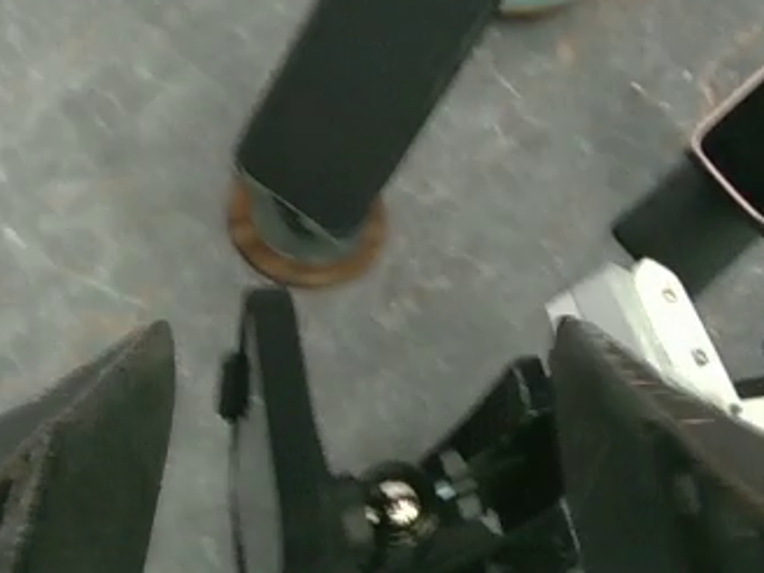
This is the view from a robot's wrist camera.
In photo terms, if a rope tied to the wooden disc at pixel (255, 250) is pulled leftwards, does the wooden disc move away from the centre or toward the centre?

away from the centre

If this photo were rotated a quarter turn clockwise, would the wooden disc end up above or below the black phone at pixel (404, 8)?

above

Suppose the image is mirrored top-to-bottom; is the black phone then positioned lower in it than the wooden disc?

yes

